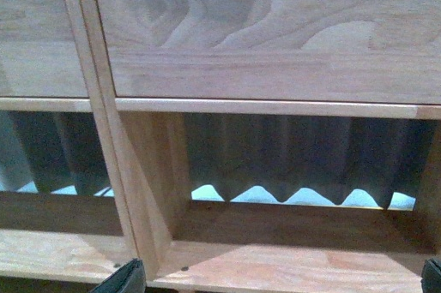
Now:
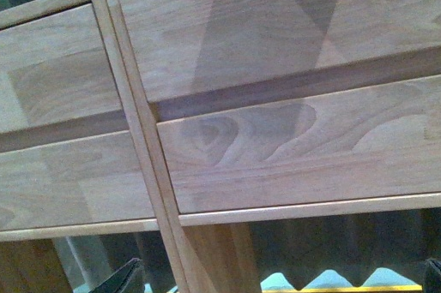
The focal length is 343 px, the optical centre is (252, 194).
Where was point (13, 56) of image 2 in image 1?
out of view
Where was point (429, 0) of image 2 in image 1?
out of view
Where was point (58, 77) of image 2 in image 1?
out of view
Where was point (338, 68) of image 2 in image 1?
out of view
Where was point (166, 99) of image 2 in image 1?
out of view
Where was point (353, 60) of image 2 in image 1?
out of view
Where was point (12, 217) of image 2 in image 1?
out of view
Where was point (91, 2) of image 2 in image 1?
out of view
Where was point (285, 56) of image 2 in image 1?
out of view
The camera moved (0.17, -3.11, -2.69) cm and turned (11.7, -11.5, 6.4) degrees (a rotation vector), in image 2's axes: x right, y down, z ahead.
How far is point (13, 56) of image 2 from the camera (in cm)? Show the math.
Match in image 1: out of view, so can't triangulate
Estimated depth: about 44.4 cm
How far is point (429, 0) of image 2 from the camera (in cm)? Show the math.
Match in image 1: out of view, so can't triangulate
Estimated depth: about 32.2 cm
